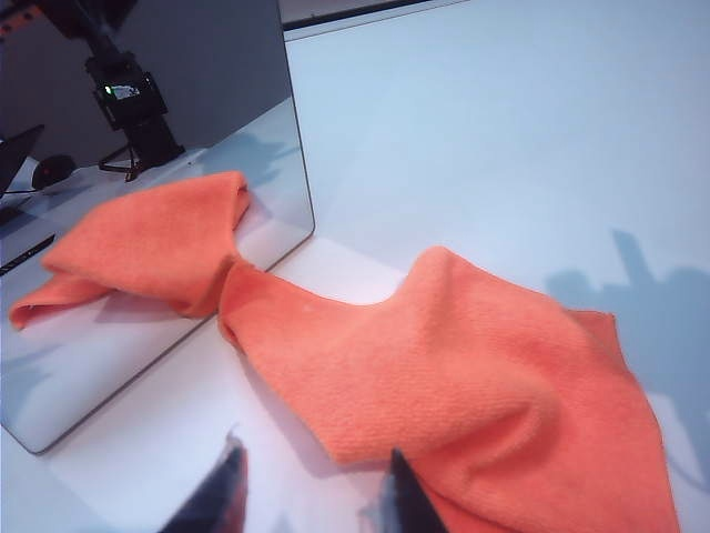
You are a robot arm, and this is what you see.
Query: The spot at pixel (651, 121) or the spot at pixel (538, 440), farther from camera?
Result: The spot at pixel (651, 121) is the more distant one.
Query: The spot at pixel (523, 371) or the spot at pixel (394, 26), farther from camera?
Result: The spot at pixel (394, 26) is the more distant one.
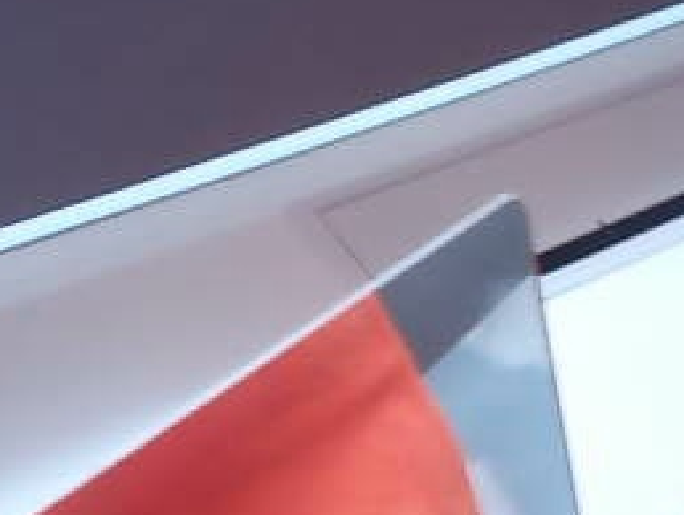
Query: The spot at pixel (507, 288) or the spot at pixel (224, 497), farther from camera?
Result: The spot at pixel (507, 288) is the more distant one.
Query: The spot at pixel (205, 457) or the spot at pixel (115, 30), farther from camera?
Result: The spot at pixel (115, 30) is the more distant one.
